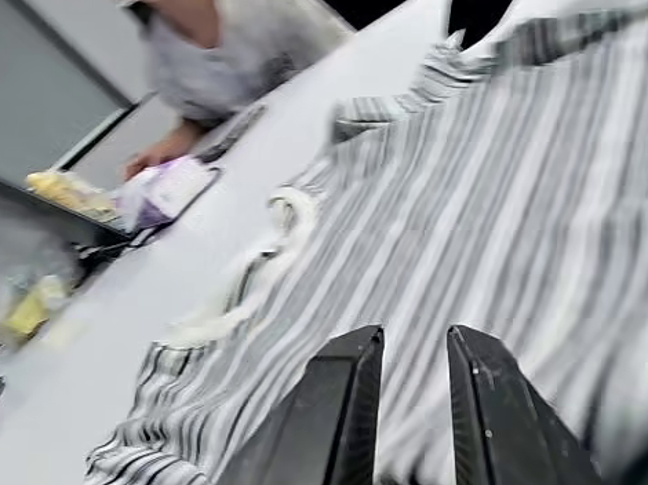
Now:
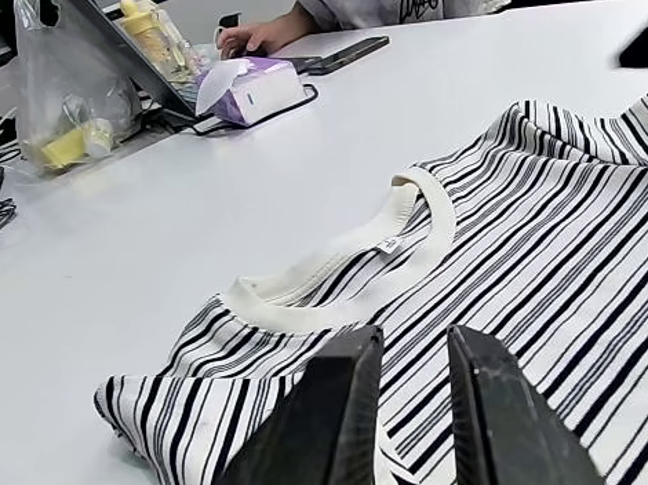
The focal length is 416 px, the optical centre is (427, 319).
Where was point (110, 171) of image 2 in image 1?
[72, 313]
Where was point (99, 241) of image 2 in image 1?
[84, 357]
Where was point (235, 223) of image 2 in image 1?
[187, 285]
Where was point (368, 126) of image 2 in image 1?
[268, 170]
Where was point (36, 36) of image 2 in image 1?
out of view
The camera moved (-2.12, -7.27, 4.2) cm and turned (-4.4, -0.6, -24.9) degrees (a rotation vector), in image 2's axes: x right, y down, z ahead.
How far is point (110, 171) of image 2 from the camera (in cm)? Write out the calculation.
Same point in image 1: (72, 313)
Lens distortion: small
Corrected for the turn = (72, 313) rotated by (4.4, 0.6, 24.9) degrees = (116, 132)
Disparity in y = 132 − 171 = -39 px
Pixels from centre = 132 − 319 = -187 px
Depth = (focal length × move down − pixels from centre × move ahead) / disparity = (416 × (-7.27) − (-187) × 4.2) / (-39) = (-3024.32 − (-785.4)) / (-39) = -2238.92 / (-39) = 57.4 cm
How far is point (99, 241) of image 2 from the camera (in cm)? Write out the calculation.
Same point in image 1: (84, 357)
Lens distortion: small
Corrected for the turn = (84, 357) rotated by (4.4, 0.6, 24.9) degrees = (111, 179)
Disparity in y = 179 − 241 = -62 px
Pixels from centre = 179 − 319 = -140 px
Depth = (focal length × move down − pixels from centre × move ahead) / disparity = (416 × (-7.27) − (-140) × 4.2) / (-62) = (-3024.32 − (-588)) / (-62) = -2436.32 / (-62) = 39.3 cm
